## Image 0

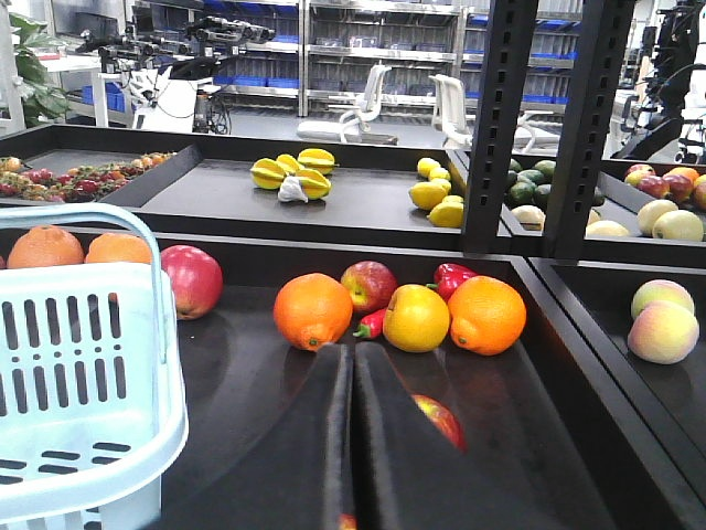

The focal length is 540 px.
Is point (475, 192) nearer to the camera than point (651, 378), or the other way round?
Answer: Point (651, 378).
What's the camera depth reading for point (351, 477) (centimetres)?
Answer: Around 11.1 cm.
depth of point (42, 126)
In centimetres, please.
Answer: Around 154.0 cm.
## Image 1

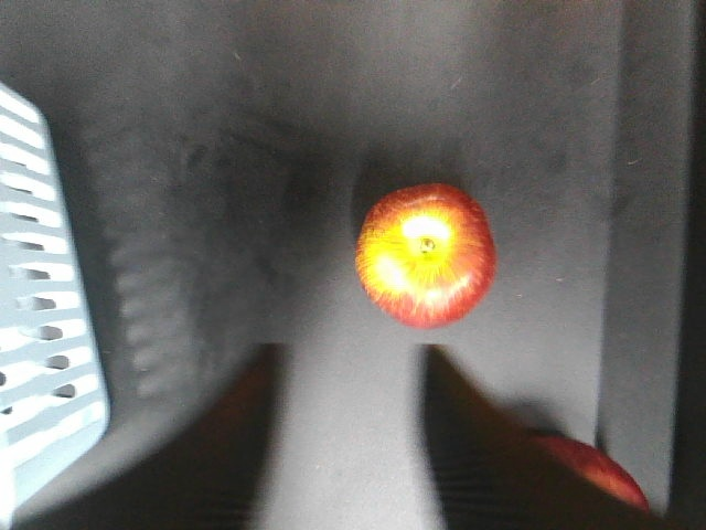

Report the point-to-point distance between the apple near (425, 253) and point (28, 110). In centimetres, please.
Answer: Around 24.7 cm.
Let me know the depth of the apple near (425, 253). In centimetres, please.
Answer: Around 26.2 cm.
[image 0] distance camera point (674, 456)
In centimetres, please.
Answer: Around 43.4 cm.
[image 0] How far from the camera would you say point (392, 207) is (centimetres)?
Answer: Around 125.5 cm.
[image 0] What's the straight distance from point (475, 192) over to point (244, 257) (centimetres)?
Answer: Around 35.7 cm.
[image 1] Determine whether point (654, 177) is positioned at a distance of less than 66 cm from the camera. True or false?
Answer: True.
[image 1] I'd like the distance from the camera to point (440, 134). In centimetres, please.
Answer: Around 34.2 cm.
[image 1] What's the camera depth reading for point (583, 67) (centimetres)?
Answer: Around 34.0 cm.
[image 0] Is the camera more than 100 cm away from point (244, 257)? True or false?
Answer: False.
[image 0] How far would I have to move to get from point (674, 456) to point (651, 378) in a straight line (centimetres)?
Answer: Around 24.3 cm.
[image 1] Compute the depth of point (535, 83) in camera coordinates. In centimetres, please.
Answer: Around 34.1 cm.
